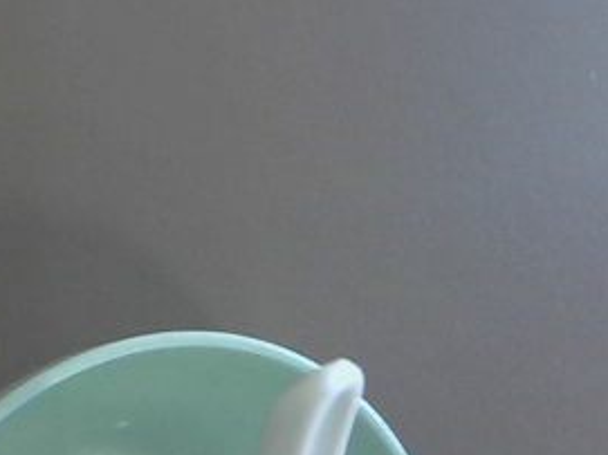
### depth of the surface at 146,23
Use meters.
0.269 m.

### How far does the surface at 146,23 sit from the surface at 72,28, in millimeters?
20 mm.

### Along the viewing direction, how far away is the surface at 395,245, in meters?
0.308 m.

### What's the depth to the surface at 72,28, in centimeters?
25.9 cm.

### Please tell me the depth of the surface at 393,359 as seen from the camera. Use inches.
12.1 in.

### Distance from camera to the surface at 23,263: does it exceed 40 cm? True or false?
False.

